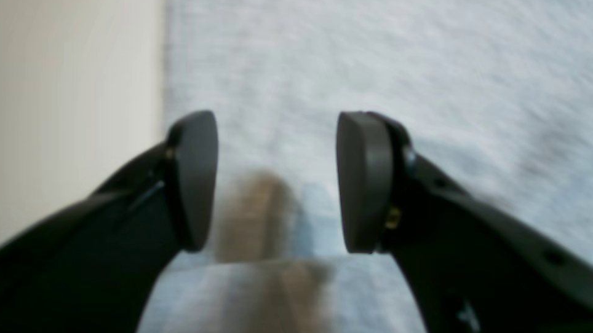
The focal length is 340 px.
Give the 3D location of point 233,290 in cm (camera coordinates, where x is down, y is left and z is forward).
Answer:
(5.5, 2.8, 14.9)

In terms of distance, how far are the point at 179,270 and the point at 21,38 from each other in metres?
0.186

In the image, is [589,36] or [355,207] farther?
[589,36]

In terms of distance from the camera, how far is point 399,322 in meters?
0.138

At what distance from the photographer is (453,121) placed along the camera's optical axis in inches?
6.03

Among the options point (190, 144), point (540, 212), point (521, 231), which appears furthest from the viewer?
point (540, 212)

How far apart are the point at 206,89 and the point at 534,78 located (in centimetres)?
15.8

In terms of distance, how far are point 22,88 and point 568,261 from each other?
0.258m

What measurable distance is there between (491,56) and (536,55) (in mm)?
19

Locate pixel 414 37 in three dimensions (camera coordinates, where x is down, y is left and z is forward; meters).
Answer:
(-0.065, -0.059, 0.166)

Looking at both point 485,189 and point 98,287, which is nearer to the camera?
point 98,287

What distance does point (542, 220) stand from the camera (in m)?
0.139

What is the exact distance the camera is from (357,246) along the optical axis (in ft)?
0.319

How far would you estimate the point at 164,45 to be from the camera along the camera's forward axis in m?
0.187

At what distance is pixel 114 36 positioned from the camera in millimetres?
193

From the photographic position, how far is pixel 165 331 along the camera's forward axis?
14.9 cm

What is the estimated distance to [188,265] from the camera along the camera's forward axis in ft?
0.507
